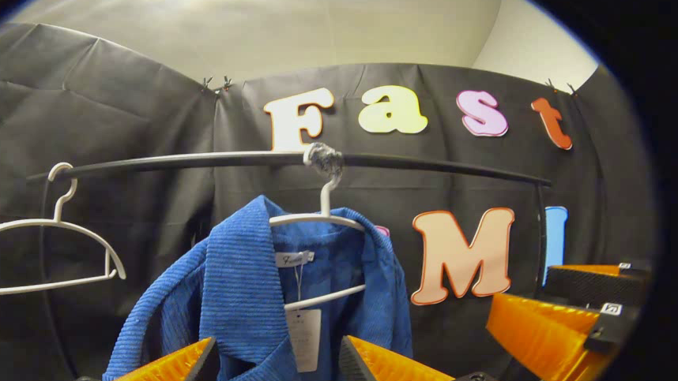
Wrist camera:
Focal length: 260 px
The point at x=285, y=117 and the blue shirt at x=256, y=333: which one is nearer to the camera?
blue shirt at x=256, y=333
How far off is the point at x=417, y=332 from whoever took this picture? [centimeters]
59.3
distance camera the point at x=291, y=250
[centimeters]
22.3
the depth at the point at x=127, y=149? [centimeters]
54.5
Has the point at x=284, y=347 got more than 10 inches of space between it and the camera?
No.
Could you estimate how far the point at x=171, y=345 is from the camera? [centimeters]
9.9
